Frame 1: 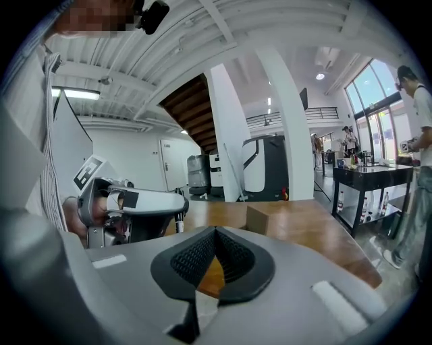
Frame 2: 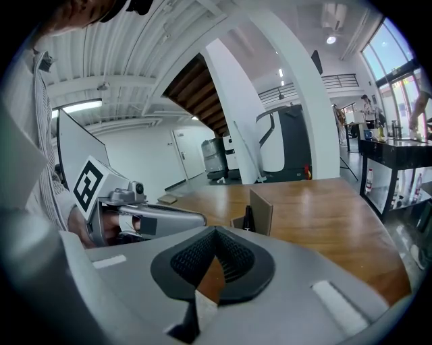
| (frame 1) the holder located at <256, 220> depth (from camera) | 0.8 ft. |
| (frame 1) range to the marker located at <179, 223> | 0.4 ft. |
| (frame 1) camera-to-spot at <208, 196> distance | 7.1 ft. |
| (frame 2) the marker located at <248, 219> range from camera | 0.7 ft. |
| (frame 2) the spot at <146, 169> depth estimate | 8.6 ft. |
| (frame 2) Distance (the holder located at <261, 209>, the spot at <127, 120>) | 10.9 ft. |
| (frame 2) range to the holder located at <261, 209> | 0.5 ft. |
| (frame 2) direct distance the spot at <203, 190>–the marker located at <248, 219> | 1.9 ft. |
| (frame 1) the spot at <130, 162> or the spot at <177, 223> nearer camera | The spot at <177, 223>. |
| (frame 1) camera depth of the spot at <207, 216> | 1.8 ft. |
